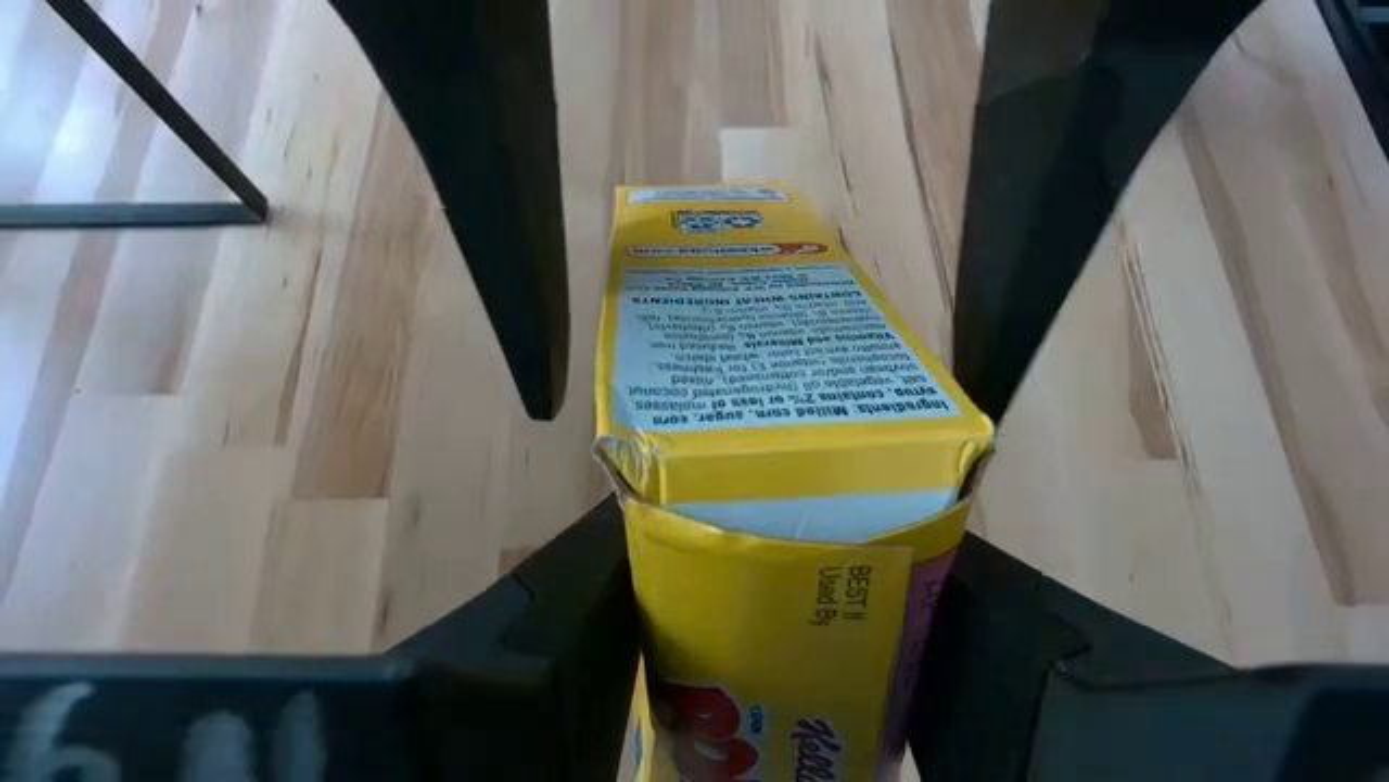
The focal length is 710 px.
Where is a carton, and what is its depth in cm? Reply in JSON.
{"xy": [797, 435], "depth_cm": 6.7}
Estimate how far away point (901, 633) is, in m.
0.070
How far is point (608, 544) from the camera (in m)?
0.083
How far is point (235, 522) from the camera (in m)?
0.264
